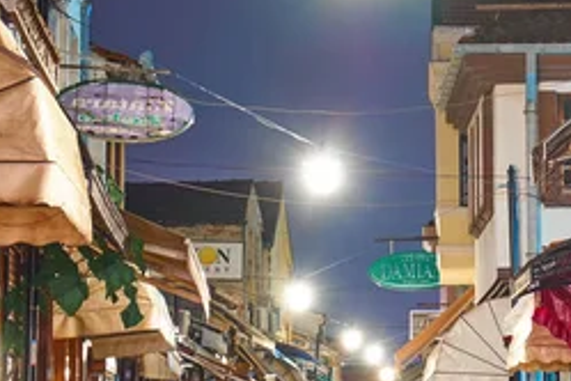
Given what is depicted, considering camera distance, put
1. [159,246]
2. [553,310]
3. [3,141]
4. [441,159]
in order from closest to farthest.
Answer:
[3,141]
[159,246]
[553,310]
[441,159]

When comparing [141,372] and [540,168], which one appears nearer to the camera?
[540,168]

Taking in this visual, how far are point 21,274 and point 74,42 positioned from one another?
38.8 feet

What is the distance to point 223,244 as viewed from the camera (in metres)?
58.1

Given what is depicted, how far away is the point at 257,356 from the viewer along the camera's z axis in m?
45.1

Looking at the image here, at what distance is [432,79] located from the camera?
39492mm

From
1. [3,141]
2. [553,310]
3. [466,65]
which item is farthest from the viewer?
[466,65]

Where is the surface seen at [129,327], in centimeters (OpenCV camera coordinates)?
(-161, 141, 1818)

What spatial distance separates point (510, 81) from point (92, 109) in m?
13.6

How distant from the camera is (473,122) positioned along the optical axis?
33772mm

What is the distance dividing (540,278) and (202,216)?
39.2 meters

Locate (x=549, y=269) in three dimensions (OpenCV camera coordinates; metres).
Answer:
(3.20, 0.96, 21.01)

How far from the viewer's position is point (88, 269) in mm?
17716

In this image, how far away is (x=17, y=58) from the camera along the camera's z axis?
12.1m

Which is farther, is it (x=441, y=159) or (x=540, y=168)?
(x=441, y=159)

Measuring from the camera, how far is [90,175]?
556 inches

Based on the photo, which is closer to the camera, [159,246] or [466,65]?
[159,246]

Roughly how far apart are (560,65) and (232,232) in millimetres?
30051

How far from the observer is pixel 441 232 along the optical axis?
3734 centimetres

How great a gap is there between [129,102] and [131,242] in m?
1.78

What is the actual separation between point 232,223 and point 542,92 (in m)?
30.6

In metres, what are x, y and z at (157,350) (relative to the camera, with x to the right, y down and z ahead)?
(-1.63, 2.02, 22.23)

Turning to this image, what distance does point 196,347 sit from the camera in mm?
36939
